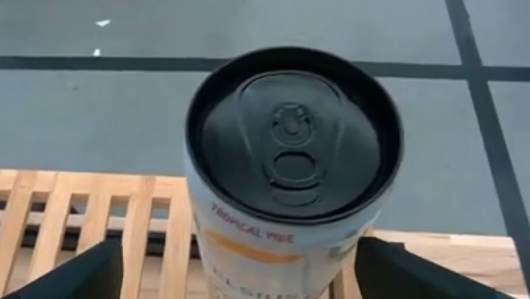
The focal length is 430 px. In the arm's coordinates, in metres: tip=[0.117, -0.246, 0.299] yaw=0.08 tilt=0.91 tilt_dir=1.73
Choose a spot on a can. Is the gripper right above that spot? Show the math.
Can: at (234, 286)
Going straight down, the gripper lands at: (245, 253)
Gap right in the image ≈ -0.004 m
Gap up in the image ≈ 0.001 m
Image right, in the arm's axes = (cos(yaw), sin(yaw)) = (cos(0.08), sin(0.08)) = (0.997, 0.080)
Image up, in the arm's axes = (-sin(yaw), cos(yaw)) = (-0.080, 0.997)
Move = gap right × image right + gap up × image up = -0.004 × (0.997, 0.080) + 0.001 × (-0.080, 0.997) = (-0.004, 0.001) m
Goal = tip + move = (0.117, -0.246) + (-0.004, 0.001) = (0.113, -0.245) m
Length of the move = √((-0.004)² + 0.001²) = 0.004 m
Lined up (within 0.02 m)? 0.004 < 0.02, so yes
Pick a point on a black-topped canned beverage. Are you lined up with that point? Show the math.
Black-topped canned beverage: at (294, 191)
Going straight down, the gripper lands at: (245, 253)
Gap right in the image ≈ 0.013 m
Gap up in the image ≈ 0.009 m
Image right, in the arm's axes = (cos(yaw), sin(yaw)) = (cos(0.08), sin(0.08)) = (0.997, 0.080)
Image up, in the arm's axes = (-sin(yaw), cos(yaw)) = (-0.080, 0.997)
Move = gap right × image right + gap up × image up = 0.013 × (0.997, 0.080) + 0.009 × (-0.080, 0.997) = (0.012, 0.010) m
Goal = tip + move = (0.117, -0.246) + (0.012, 0.010) = (0.129, -0.236) m
Length of the move = √(0.012² + 0.010²) = 0.016 m
Lined up (within 0.02 m)? 0.016 < 0.02, so yes
